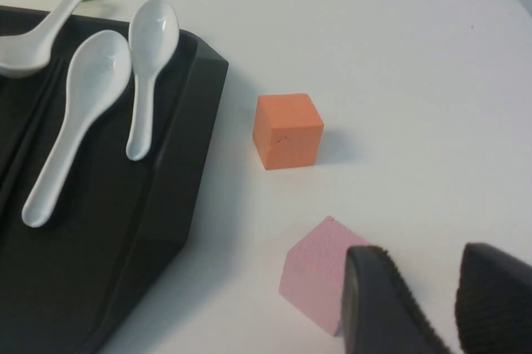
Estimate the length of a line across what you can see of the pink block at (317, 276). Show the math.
Actual size: about 5.0 cm
Edges: (304, 314), (337, 222)
Size in pixels = sqrt((337 - 304)^2 + (314 - 222)^2) = 98 px
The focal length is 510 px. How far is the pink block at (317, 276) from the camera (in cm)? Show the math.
Depth = focal length * actual size / size in pixels = 510 * 5.0 / 98 = 26.0 cm
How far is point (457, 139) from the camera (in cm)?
37.2
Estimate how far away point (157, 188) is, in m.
0.292
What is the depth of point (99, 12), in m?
0.515
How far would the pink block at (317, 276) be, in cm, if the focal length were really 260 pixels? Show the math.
Depth = focal length * actual size / size in pixels = 260 * 5.0 / 98 = 13.3 cm
